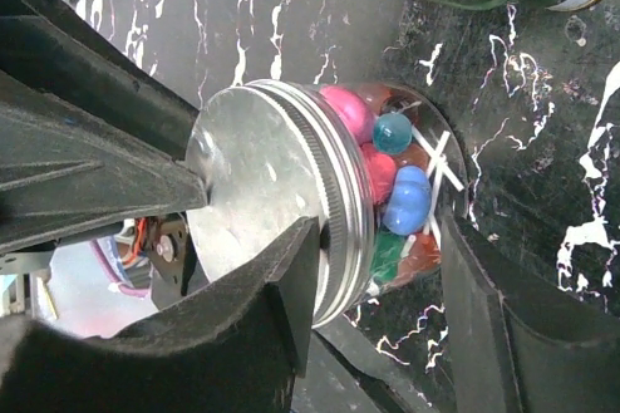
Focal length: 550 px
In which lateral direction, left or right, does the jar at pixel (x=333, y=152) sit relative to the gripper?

left

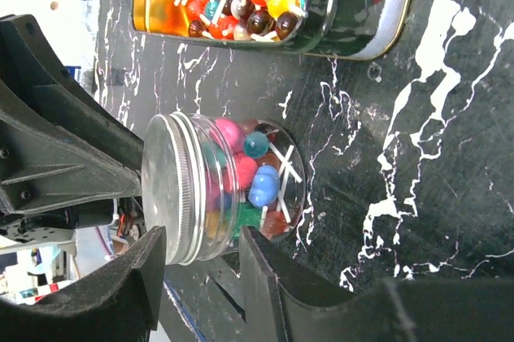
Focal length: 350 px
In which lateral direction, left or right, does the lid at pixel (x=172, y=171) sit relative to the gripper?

left

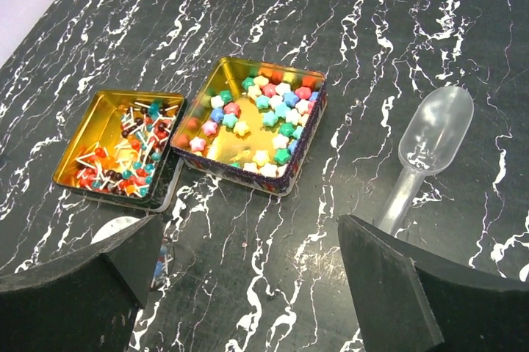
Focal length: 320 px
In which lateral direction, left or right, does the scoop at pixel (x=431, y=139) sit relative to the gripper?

right

